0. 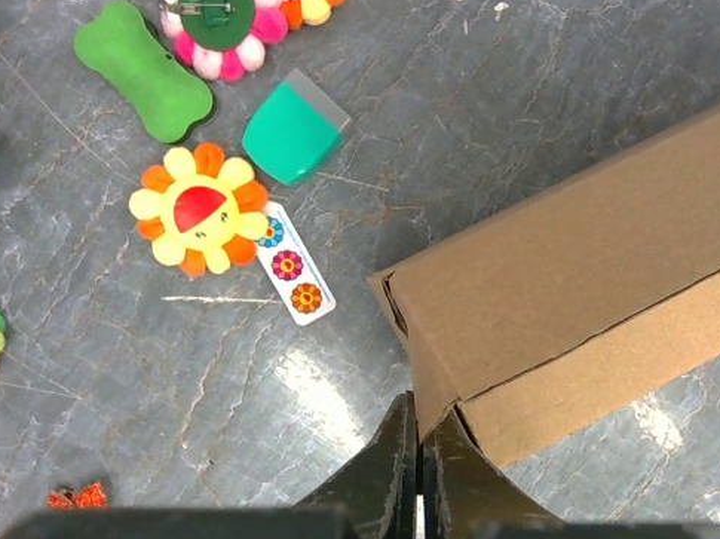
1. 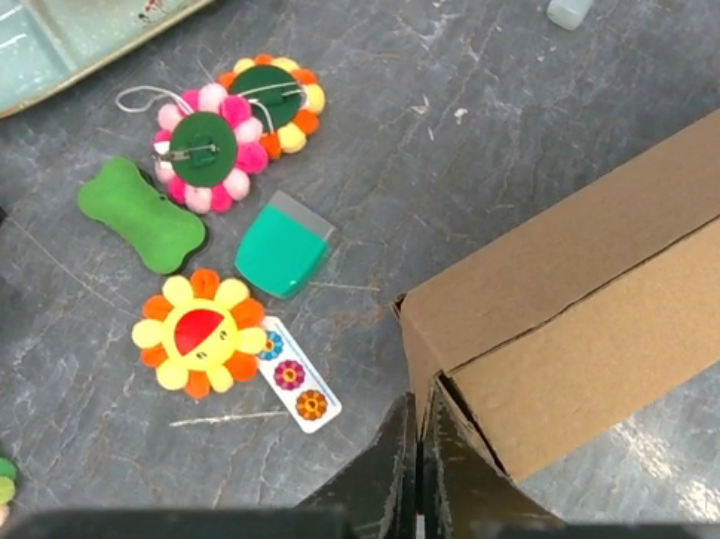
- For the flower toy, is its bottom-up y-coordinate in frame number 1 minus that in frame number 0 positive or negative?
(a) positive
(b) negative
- (b) negative
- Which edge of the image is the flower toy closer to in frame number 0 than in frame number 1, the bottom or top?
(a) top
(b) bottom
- (a) top
